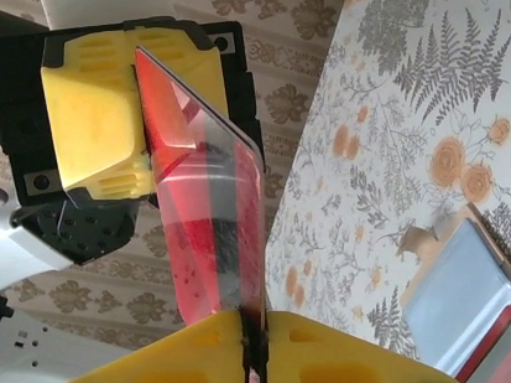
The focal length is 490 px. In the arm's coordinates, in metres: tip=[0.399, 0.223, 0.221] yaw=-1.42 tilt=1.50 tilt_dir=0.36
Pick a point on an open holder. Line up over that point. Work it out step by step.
Open holder: pixel (493, 350)
Spot straight below the gripper: right of the picture
Gap right in the picture ≈ -0.124 m
Gap up in the picture ≈ 0.097 m
Picture right, in the arm's axes = (cos(yaw), sin(yaw)) = (cos(-1.42), sin(-1.42)) = (0.150, -0.989)
Picture up, in the arm's axes = (-sin(yaw), cos(yaw)) = (0.989, 0.150)
Move = gap right × picture right + gap up × picture up = -0.124 × (0.150, -0.989) + 0.097 × (0.989, 0.150) = (0.077, 0.137) m
New position = tip + move = (0.399, 0.223) + (0.077, 0.137) = (0.476, 0.360) m
Length of the move = √(0.077² + 0.137²) = 0.157 m
Already lined up (within 0.02 m)? 0.157 ≥ 0.02, so no
